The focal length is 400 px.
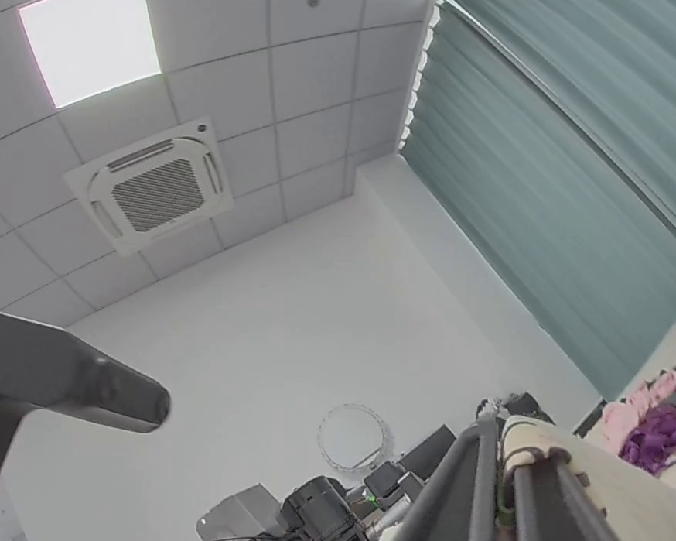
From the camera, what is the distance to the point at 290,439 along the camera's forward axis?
298.4 centimetres

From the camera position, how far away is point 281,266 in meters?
3.61

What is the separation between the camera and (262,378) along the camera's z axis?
3.19 metres

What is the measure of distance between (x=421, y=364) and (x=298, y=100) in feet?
7.12

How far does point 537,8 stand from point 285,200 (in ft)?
8.20

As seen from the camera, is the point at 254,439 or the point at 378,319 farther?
the point at 378,319

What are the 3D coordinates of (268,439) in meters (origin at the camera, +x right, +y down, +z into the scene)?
(-0.560, 1.225, 2.991)

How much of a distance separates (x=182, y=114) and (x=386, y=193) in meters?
1.80

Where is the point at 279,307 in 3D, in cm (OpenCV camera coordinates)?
(-48.2, 30.3, 344.2)

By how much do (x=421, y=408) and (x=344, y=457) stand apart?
2.227 ft

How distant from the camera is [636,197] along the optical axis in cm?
164.7

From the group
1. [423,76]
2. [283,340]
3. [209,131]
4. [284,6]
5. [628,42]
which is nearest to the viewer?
[628,42]

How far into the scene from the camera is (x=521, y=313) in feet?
9.64

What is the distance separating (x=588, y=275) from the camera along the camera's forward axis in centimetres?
223.4

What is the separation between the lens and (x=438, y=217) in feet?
11.05

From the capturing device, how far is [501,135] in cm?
238.6

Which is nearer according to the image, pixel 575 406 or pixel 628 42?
pixel 628 42

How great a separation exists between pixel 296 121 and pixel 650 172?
2.32 m

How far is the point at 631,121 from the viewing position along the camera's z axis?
4.841 feet

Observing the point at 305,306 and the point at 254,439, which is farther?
the point at 305,306

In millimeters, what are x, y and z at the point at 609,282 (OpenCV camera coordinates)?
(1653, 116, 2099)

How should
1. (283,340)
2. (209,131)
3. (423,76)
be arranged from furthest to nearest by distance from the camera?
(283,340), (423,76), (209,131)

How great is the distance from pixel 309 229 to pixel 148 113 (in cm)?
183.8
